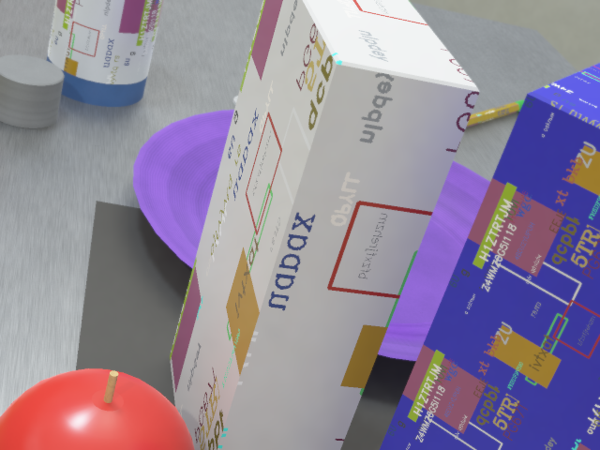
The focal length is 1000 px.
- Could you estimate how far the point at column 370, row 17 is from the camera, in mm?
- ~293 mm
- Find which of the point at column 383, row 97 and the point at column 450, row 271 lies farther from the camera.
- The point at column 450, row 271
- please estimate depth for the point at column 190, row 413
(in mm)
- ~359 mm
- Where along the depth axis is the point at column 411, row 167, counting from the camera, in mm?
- ~273 mm
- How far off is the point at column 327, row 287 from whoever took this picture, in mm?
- ~289 mm
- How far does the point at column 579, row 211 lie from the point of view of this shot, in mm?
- ~237 mm
